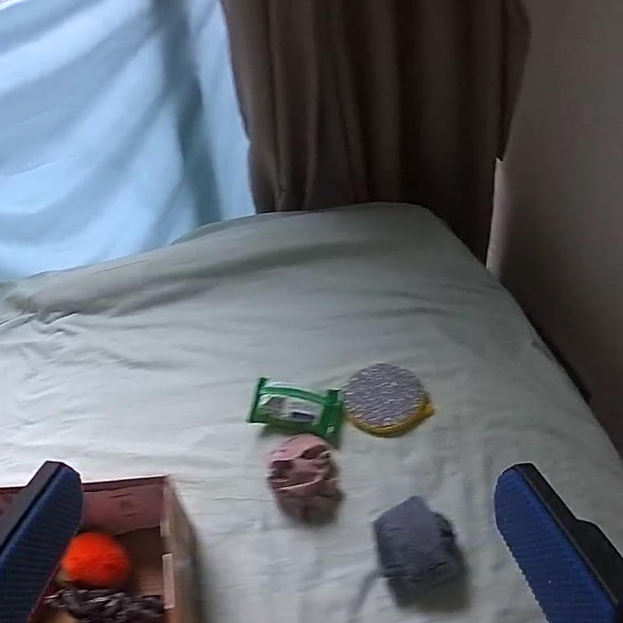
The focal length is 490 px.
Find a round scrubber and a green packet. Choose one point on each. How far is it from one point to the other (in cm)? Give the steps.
Round scrubber: at (383, 398), depth ≈ 61.4 cm
Green packet: at (294, 409), depth ≈ 60.6 cm
Difference in the image plane ≈ 11.5 cm
Depth difference = 61.4 − 60.6 = 0.8 cm
Total distance = √(difference in the image plane² + depth difference²) = √(11.5² + 0.8²) = 11.5 cm
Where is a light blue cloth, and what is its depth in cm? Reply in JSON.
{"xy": [68, 124], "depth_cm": 97.0}
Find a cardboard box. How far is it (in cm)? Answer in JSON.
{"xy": [139, 509], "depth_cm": 49.5}
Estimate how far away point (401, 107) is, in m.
0.93
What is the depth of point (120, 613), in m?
0.41
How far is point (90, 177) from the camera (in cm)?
106.2
